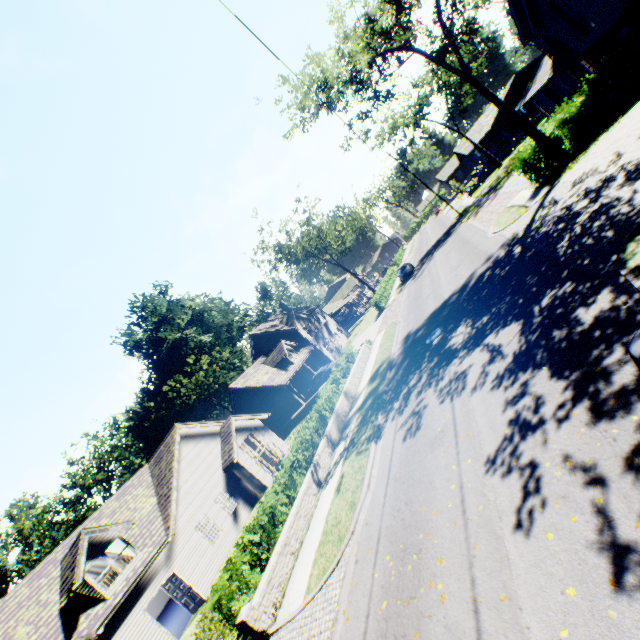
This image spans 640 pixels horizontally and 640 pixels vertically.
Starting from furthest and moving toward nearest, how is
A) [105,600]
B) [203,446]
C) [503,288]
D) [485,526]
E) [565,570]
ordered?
[203,446] → [105,600] → [503,288] → [485,526] → [565,570]

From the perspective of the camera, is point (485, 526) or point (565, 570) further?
point (485, 526)

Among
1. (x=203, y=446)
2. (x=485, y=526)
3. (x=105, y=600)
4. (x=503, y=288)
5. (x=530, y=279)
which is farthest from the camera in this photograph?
(x=203, y=446)

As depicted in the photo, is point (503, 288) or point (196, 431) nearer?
point (503, 288)

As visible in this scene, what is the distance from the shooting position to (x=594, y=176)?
43.3 ft

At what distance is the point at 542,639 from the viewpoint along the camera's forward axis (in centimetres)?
396

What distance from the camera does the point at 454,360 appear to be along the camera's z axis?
11.8 metres

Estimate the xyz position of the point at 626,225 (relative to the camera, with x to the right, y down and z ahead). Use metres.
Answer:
(8.34, -2.57, 8.70)

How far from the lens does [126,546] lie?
16.7 m

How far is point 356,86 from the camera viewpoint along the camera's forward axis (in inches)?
990

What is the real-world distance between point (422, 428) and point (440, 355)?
13.3ft

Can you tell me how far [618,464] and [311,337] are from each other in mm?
38942

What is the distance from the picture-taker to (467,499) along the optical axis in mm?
6559

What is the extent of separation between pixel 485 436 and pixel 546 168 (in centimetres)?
1881

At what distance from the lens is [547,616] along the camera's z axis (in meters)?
4.08

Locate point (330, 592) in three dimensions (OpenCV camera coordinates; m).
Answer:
(0.27, 6.90, 8.10)

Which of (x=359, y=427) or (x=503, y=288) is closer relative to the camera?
(x=503, y=288)

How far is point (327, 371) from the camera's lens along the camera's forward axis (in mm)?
33156

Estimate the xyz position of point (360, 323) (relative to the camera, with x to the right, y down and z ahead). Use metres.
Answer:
(6.39, 0.55, 50.50)

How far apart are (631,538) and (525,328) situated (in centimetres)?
629

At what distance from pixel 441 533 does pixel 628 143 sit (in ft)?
53.3

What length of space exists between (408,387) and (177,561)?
15725 millimetres

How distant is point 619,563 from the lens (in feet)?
12.7
